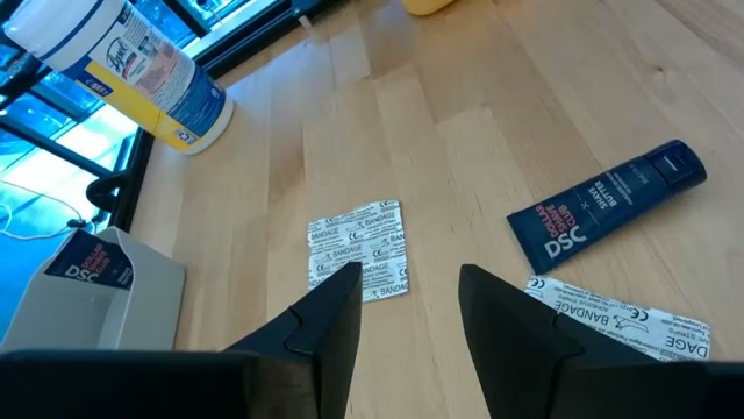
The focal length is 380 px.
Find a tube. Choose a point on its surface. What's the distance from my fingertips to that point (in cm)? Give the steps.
Where the fingertips would meet: at (410, 279), depth ≈ 11.0 cm
Tube: at (564, 222), depth ≈ 23.1 cm
Forward = object depth − fingertip depth = 23.1 − 11.0 = 12.1 cm
Right of the fingertips ≈ 10.6 cm
Down from the fingertips ≈ -1.3 cm
Distance = √(forward² + right² + down²) = √(12.1² + 10.6² + (-1.3)²) = 16.1 cm
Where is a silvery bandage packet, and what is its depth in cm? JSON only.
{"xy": [360, 236], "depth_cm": 31.4}
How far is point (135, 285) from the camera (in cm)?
33.7
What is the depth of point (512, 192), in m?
0.269
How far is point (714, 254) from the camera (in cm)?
19.8
